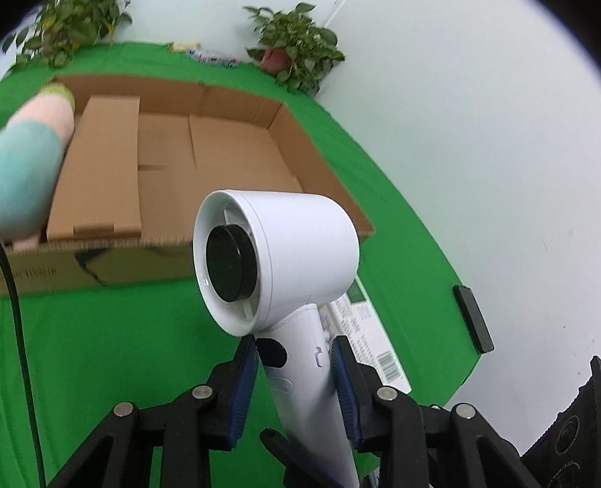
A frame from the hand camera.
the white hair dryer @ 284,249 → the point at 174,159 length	33.7 cm.
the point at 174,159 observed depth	35.1 cm.
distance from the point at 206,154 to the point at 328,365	38.3 cm.
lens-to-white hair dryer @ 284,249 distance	9.6 cm.
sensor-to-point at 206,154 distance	39.2 cm.
